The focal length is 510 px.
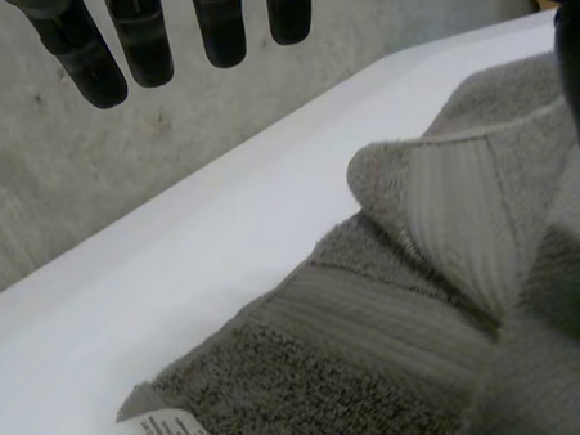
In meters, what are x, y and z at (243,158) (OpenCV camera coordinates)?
(-0.056, -0.071, 0.622)

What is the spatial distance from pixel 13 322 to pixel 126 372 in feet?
0.65

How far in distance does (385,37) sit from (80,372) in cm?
77.2

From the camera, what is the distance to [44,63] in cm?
54.6

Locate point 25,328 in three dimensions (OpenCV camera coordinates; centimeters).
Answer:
(-20.3, 8.5, 38.8)

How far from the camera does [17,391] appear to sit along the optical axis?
0.30 metres

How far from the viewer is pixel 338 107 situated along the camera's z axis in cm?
67.1

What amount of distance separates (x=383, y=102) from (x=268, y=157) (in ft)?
0.51

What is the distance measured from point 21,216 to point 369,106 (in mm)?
408

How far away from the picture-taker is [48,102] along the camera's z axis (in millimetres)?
549

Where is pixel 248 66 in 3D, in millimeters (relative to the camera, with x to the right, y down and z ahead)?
(-56, -209, 708)

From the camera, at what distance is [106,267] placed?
1.464 ft

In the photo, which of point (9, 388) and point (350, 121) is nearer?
point (9, 388)

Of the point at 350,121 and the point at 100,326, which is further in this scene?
the point at 350,121

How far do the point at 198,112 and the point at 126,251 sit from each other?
262mm

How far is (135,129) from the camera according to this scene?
0.61 meters

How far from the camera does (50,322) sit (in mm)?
377

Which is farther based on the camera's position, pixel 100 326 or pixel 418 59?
pixel 418 59

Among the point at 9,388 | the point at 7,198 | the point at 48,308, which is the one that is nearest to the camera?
the point at 9,388

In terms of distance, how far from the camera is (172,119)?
639mm

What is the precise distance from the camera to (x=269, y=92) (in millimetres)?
731

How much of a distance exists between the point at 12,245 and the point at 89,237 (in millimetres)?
78

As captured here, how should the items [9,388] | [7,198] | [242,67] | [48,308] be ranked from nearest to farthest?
[9,388], [48,308], [7,198], [242,67]
